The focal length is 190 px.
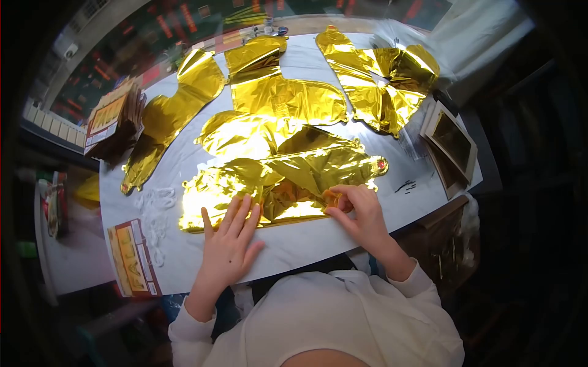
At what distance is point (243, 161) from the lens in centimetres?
36.3

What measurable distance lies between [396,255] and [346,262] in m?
0.225

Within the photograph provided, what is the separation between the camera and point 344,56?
0.409 metres

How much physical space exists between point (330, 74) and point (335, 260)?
0.495 meters

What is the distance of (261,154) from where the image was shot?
0.363m

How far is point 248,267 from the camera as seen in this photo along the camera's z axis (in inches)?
12.54

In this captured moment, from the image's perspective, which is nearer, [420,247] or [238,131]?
[238,131]

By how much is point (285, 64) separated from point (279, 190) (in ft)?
1.101

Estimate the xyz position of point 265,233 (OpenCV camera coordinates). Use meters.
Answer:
(-0.065, 0.072, 0.347)

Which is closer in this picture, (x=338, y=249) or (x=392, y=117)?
(x=338, y=249)

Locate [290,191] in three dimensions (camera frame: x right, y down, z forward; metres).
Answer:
(-0.018, -0.007, 0.353)

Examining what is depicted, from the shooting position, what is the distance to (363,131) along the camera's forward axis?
38.9 cm

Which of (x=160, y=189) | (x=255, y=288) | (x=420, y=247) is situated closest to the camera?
(x=160, y=189)

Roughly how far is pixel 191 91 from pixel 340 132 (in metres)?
0.388

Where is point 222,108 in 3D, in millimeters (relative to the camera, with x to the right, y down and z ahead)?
(-179, -200, 375)

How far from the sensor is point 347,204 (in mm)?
351

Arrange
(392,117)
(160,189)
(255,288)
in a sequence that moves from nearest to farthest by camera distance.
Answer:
(160,189) → (392,117) → (255,288)

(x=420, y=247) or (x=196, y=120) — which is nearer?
(x=196, y=120)

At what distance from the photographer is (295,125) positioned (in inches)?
14.41

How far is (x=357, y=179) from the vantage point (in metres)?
0.373

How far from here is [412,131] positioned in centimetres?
39.3

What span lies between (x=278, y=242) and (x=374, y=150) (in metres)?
0.280

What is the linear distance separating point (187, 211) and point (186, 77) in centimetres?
37.1
